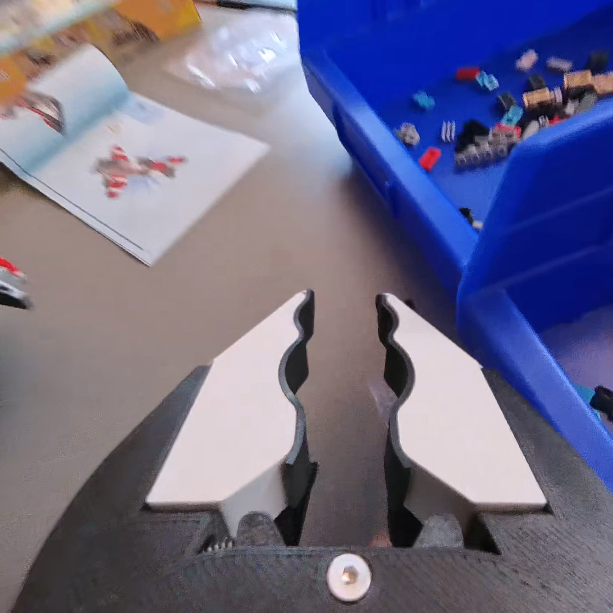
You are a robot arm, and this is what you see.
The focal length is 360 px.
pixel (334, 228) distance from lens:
23.3 cm
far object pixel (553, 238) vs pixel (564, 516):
pixel (553, 238)
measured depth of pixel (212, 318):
22.3 cm
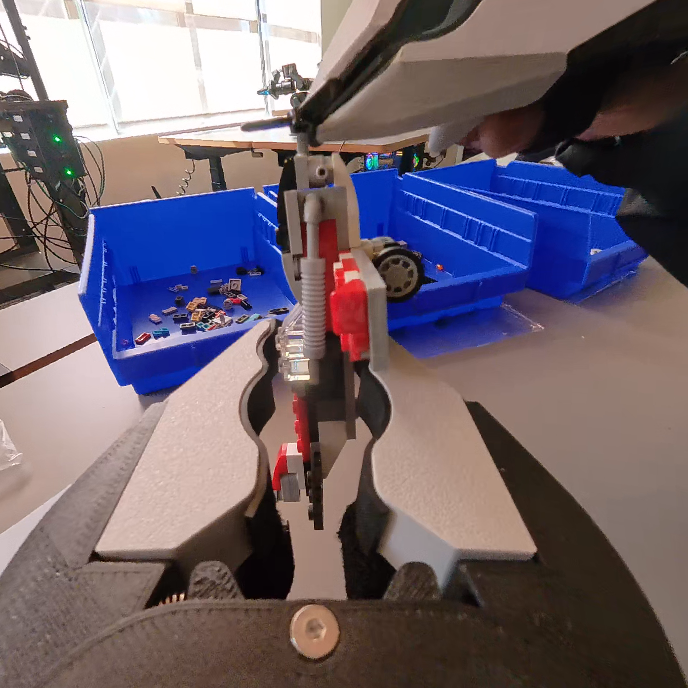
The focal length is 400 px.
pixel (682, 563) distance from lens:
22.8 cm
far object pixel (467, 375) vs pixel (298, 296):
pixel (467, 375)
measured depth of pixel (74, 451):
28.1 cm
